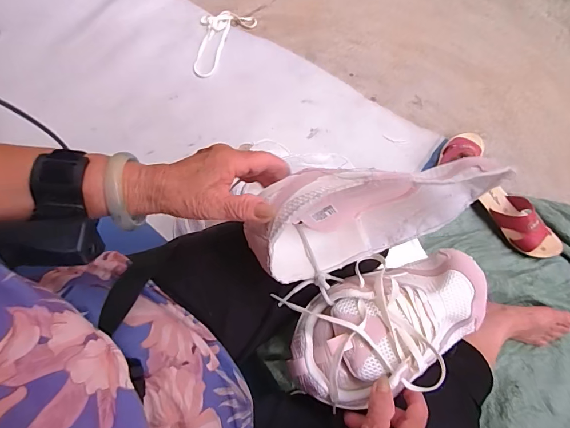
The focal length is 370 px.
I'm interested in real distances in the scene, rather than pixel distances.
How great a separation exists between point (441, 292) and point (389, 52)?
808 mm

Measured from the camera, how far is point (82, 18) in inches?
44.99

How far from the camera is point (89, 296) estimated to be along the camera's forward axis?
331mm

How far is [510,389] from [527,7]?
3.504 feet

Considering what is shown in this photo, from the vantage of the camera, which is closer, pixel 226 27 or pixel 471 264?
pixel 471 264

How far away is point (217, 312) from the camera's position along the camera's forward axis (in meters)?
0.396

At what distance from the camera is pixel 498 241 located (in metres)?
0.790

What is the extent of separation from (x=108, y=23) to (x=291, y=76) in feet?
1.855

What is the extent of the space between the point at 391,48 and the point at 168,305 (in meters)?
0.926

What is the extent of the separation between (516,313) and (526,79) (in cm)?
65.8

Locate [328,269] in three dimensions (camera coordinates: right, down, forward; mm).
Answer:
(48, 60, 395)

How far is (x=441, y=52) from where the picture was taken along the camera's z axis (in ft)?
3.300

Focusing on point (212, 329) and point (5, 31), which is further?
point (5, 31)

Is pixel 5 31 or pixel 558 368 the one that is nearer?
pixel 558 368

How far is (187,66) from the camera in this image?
1032mm

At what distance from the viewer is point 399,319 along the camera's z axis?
37.5cm

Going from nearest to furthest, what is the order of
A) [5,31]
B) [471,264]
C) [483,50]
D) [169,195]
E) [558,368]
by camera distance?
1. [169,195]
2. [471,264]
3. [558,368]
4. [483,50]
5. [5,31]

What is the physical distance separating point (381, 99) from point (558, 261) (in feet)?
1.841

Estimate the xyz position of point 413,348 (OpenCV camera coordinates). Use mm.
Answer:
(130, 137, 366)

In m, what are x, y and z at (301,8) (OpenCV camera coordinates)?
(0.050, -0.606, 1.098)

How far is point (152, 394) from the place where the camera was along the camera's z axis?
289 millimetres

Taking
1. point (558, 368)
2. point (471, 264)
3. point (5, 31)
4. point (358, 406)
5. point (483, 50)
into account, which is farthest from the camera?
point (5, 31)

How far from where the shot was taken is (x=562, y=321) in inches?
26.65
